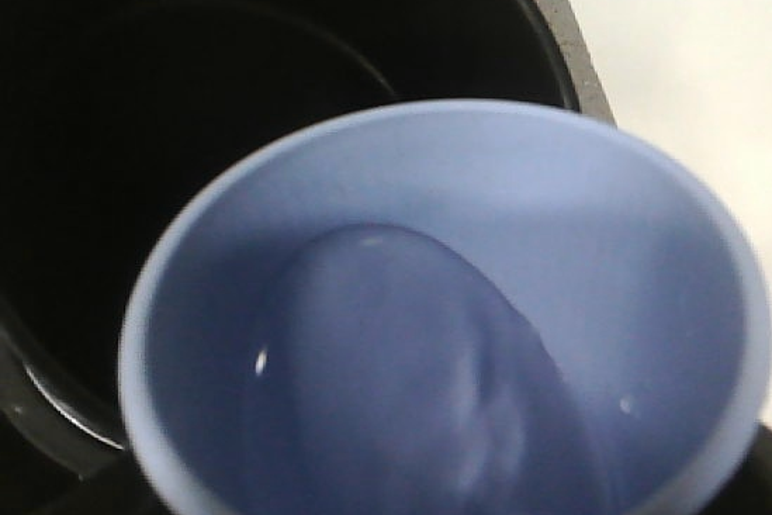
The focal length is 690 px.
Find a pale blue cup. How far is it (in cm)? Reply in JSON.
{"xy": [608, 245], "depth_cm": 13.4}
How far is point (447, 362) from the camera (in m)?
0.14
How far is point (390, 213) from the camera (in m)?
0.14
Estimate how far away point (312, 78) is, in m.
0.28
